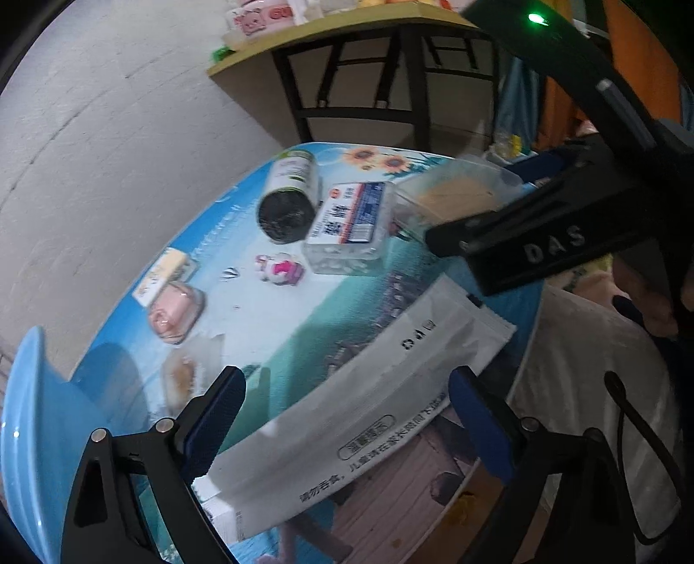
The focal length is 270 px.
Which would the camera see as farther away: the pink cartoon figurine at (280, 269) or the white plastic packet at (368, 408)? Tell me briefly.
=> The pink cartoon figurine is the more distant one.
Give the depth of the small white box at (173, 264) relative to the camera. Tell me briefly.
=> That's 20.5 cm.
